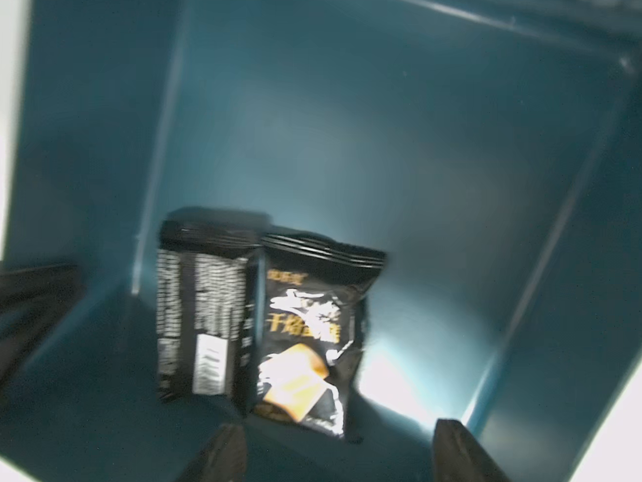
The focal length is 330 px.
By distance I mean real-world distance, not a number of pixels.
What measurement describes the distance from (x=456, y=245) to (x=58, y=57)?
16.6 centimetres

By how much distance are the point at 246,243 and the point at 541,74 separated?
0.433 feet

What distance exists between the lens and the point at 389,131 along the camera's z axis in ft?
0.461

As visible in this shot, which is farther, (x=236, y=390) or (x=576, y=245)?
(x=236, y=390)

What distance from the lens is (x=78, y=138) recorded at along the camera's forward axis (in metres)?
0.126

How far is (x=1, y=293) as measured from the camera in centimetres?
11.0

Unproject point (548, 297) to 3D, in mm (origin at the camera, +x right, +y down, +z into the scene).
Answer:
(87, 20, 134)

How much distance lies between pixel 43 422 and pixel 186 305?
73 millimetres

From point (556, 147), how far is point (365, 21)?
87mm

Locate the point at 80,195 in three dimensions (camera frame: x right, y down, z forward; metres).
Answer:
(-0.103, -0.018, 0.134)

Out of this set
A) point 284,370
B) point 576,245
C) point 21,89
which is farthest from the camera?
point 284,370

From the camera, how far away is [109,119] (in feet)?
0.442

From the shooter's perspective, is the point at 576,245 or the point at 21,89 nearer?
the point at 21,89

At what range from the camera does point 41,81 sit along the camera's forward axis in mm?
109

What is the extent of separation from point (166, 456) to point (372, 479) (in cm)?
9.6

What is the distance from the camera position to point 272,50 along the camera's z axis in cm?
14.4

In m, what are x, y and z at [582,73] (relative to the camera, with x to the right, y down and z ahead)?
(0.095, -0.057, 0.128)

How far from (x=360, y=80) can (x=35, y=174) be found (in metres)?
0.132

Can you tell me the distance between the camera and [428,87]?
13.6 centimetres

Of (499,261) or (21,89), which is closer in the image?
(21,89)

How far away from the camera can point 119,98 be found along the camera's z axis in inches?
5.34

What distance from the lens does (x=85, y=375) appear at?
6.28 inches

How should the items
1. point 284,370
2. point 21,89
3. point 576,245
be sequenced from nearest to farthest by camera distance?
point 21,89
point 576,245
point 284,370
